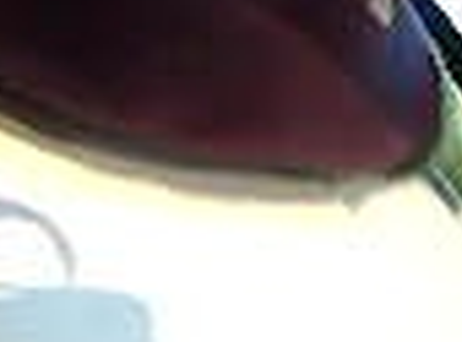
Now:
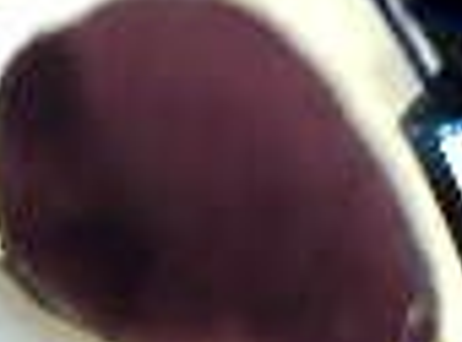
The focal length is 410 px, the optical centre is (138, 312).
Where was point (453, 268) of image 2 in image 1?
out of view
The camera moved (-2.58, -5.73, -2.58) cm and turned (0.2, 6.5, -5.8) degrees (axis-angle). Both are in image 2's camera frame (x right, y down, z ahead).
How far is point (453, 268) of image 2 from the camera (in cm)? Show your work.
In image 1: out of view, so can't triangulate
Depth: about 22.8 cm
